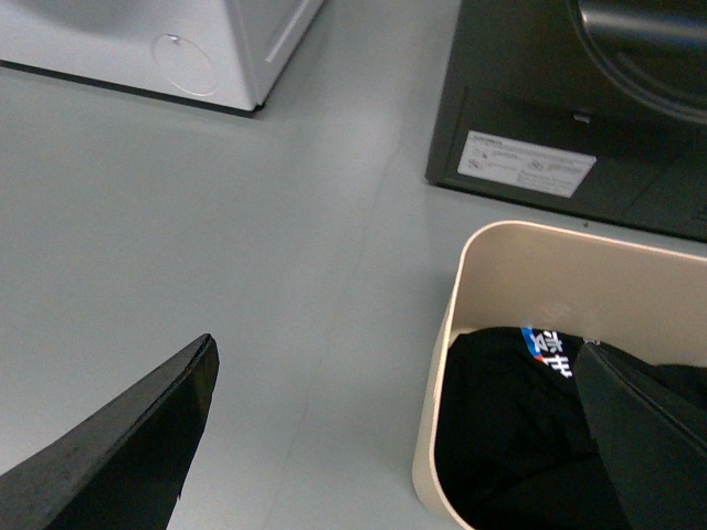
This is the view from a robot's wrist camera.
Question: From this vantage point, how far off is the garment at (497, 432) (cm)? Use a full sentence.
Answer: The garment at (497, 432) lies at roughly 46.2 cm from the camera.

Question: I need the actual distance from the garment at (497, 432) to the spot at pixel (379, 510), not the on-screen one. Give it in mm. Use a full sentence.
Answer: The garment at (497, 432) and the spot at pixel (379, 510) are 151 mm apart.

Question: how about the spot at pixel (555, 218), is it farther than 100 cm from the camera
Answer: no

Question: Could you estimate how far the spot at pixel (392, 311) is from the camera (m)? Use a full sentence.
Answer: From the lens, the spot at pixel (392, 311) is about 0.592 m away.

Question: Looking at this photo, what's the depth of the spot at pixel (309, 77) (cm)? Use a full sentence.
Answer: The spot at pixel (309, 77) has a depth from the camera of 86.8 cm.

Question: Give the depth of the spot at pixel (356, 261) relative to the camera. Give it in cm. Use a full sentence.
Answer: The spot at pixel (356, 261) lies at roughly 63.6 cm from the camera.

